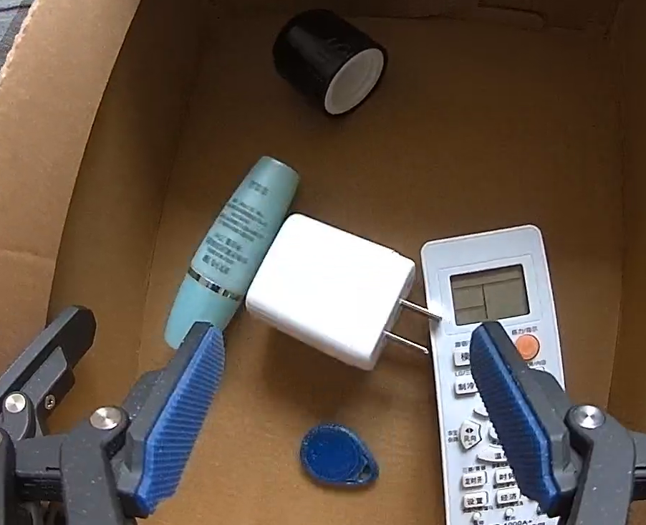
Prompt: dist the black cylindrical jar at <328, 60> to the small blue key tag at <337, 454> (meters)? Answer in JSON.
Response: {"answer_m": 0.158}

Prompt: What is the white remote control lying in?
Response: An open cardboard box

Prompt: distance between the open cardboard box at <21, 175> and the white remote control at <459, 468> (meters)? Answer in JSON.
Response: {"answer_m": 0.176}

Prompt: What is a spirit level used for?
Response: It is used to check whether a surface is perfectly horizontal or vertical.

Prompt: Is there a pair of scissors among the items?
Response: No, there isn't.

Prompt: Using depth, how far is the teal bottle at <233, 254> from the white plug adapter at <331, 297> (meters)? Answer in JSON.
Response: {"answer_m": 0.043}

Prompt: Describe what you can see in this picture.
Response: Several small items are spread out on brown cardboard, including a teal tube-like bottle, a white plug adapter, a white remote control, a blue tag and a black cylinder with a white end. Two dark gripper fingers with ridged blue pads reach in from the bottom corners.

Prompt: The point at <323, 193> and the point at <498, 119>: distance (meters)? Answer in JSON.
Response: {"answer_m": 0.083}

